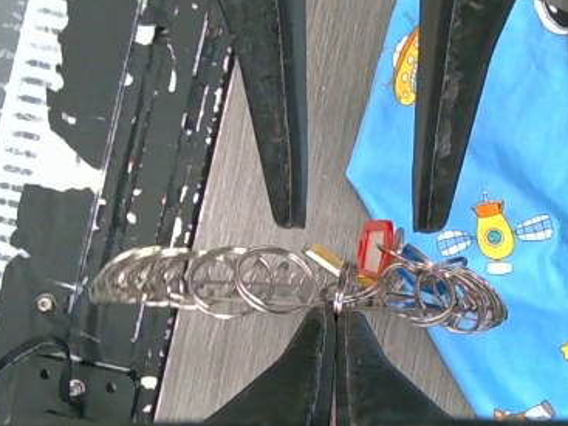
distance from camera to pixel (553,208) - 14.4 in
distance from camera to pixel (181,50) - 15.5 in
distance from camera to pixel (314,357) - 4.2 in
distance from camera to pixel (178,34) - 15.5 in
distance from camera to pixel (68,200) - 15.3 in
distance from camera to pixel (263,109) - 4.4 in
